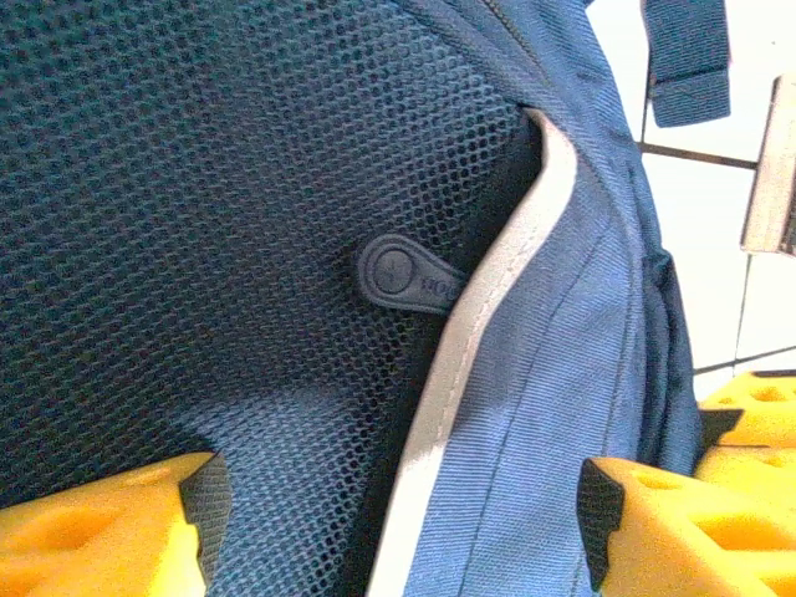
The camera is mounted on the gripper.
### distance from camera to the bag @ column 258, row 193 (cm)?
About 8.6cm.

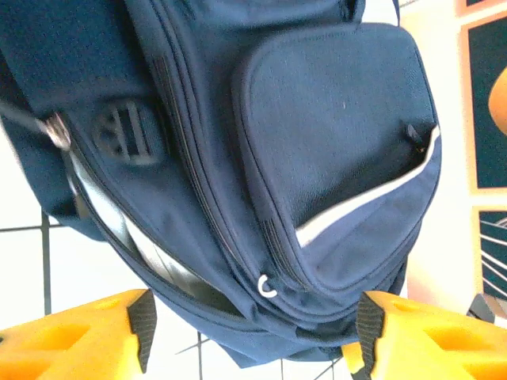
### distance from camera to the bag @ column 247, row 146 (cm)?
About 14.7cm.

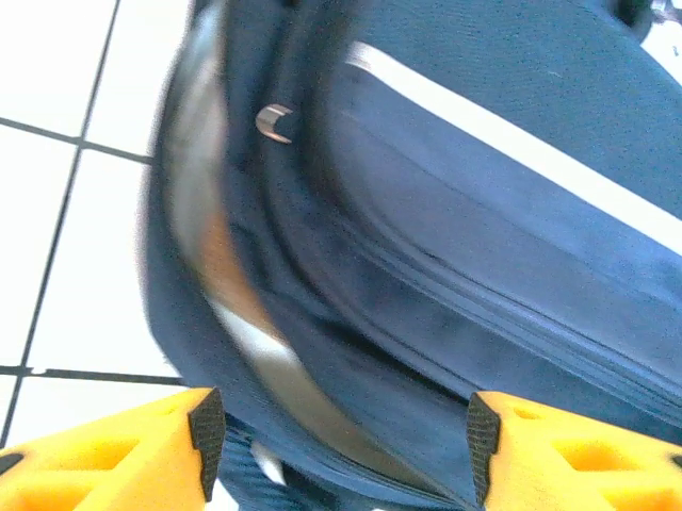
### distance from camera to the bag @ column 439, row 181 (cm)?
About 15.4cm.

